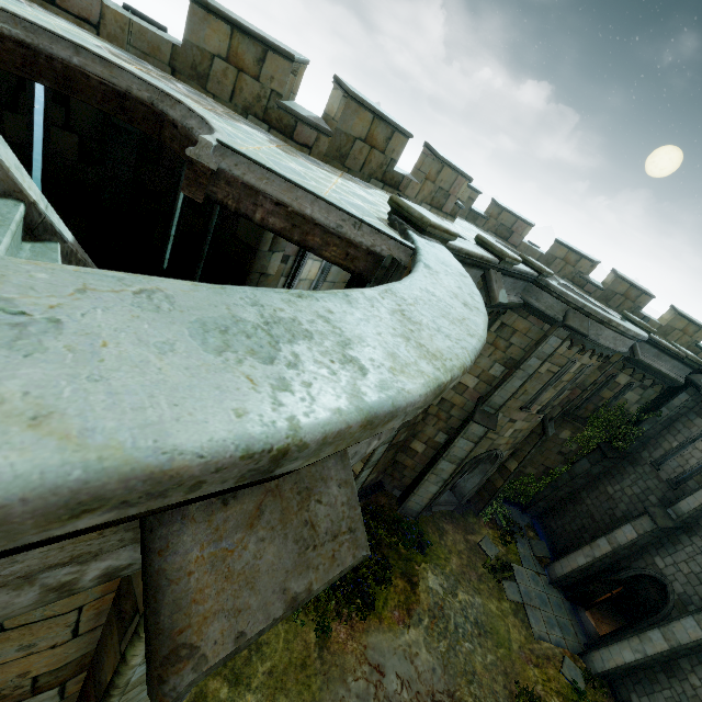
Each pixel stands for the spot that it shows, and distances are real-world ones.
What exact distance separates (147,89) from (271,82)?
9.42 feet

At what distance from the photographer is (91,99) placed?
16.6 feet

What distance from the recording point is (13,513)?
611 mm

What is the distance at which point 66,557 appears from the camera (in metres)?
1.04

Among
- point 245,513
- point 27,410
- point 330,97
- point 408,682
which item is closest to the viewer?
point 27,410

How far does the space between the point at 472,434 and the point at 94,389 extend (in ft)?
44.4

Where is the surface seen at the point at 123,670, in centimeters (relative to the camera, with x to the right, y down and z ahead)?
(-119, 168, 184)

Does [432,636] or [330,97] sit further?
[432,636]

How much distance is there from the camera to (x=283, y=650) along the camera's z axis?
363 inches

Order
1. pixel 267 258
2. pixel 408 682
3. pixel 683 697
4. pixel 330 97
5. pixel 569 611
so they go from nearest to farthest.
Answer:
1. pixel 330 97
2. pixel 267 258
3. pixel 408 682
4. pixel 683 697
5. pixel 569 611

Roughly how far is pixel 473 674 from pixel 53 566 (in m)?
14.5

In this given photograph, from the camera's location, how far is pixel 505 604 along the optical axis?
44.8ft

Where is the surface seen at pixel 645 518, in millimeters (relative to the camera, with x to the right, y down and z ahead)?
(11439, 6497, 13633)

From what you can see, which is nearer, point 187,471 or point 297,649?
point 187,471

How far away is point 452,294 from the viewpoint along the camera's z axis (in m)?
3.28

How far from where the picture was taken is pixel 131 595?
171 centimetres

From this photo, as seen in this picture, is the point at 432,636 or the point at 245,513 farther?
the point at 432,636

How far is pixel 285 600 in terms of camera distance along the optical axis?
50.0 inches

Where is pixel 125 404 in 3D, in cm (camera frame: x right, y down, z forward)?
(-53, 13, 83)

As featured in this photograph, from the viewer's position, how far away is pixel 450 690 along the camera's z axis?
10289mm

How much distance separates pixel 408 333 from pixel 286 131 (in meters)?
7.18

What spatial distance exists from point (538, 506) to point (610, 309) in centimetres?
1039

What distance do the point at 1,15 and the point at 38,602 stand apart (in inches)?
262
